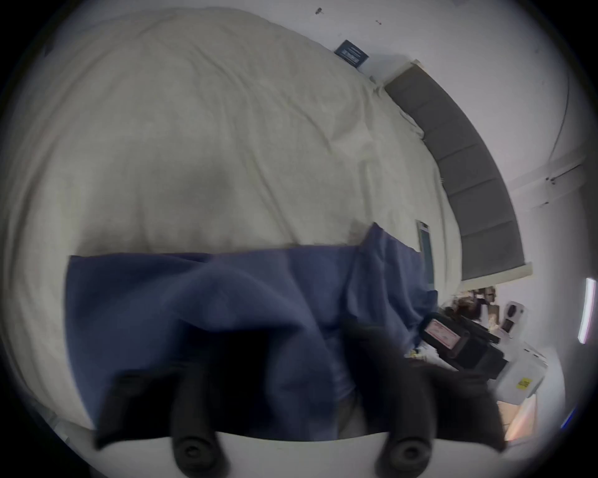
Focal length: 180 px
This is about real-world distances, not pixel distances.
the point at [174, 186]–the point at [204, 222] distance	3.8 centimeters
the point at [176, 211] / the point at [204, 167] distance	4.3 centimeters
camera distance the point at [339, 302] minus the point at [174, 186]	4.3 centimeters
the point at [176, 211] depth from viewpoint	10.7 centimeters
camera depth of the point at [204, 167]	12.3 centimeters
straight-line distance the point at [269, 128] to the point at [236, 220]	11.5 centimeters
